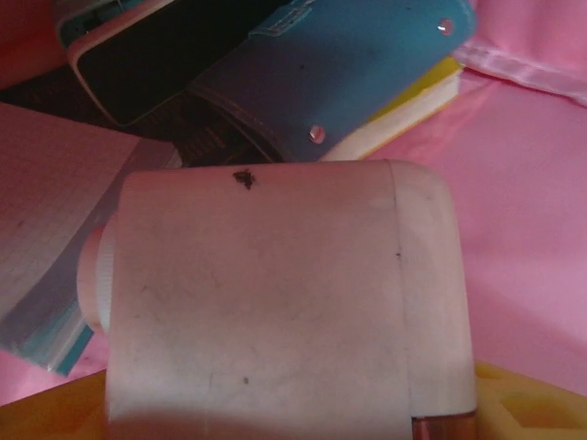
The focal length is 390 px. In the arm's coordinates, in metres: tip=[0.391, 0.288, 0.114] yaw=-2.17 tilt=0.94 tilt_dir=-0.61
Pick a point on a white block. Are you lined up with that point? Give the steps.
White block: at (269, 311)
Going straight down, the gripper lands at: (296, 378)
Gap right in the image ~ -0.005 m
Gap up in the image ~ 0.007 m
Image right, in the arm's axes = (cos(yaw), sin(yaw)) = (cos(-2.17), sin(-2.17)) = (-0.564, -0.826)
Image up, in the arm's axes = (-sin(yaw), cos(yaw)) = (0.826, -0.564)
Move = gap right * image right + gap up * image up = -0.005 * (-0.564, -0.826) + 0.007 * (0.826, -0.564) = (0.009, 0.000) m
New position = tip + move = (0.391, 0.288) + (0.009, 0.000) = (0.400, 0.288) m
Distance to move = sqrt(0.009**2 + 0.000**2) = 0.009 m
Lined up (within 0.02 m)? 0.009 < 0.02, so yes
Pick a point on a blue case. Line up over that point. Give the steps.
Blue case: at (337, 59)
Going straight down, the gripper lands at: (296, 378)
Gap right in the image ~ 0.019 m
Gap up in the image ~ 0.125 m
Image right, in the arm's axes = (cos(yaw), sin(yaw)) = (cos(-2.17), sin(-2.17)) = (-0.564, -0.826)
Image up, in the arm's axes = (-sin(yaw), cos(yaw)) = (0.826, -0.564)
Move = gap right * image right + gap up * image up = 0.019 * (-0.564, -0.826) + 0.125 * (0.826, -0.564) = (0.093, -0.086) m
New position = tip + move = (0.391, 0.288) + (0.093, -0.086) = (0.484, 0.202) m
Distance to move = sqrt(0.093**2 + (-0.086)**2) = 0.127 m
Lined up before moving (within 0.02 m)? 0.127 >= 0.02, so no
